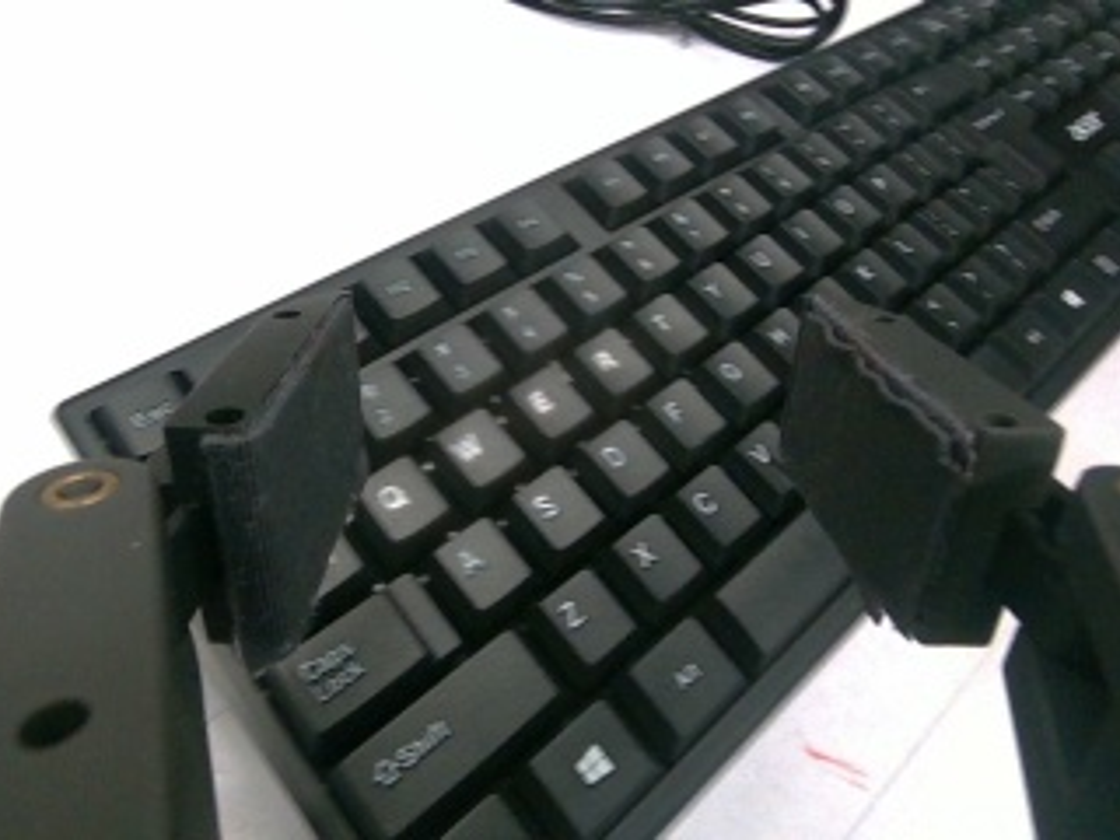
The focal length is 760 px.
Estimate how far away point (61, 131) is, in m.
0.198
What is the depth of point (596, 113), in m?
0.246
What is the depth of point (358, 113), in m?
0.224
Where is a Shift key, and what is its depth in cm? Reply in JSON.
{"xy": [414, 775], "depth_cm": 12.1}
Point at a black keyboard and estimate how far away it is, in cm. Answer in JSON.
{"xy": [981, 169], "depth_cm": 23.2}
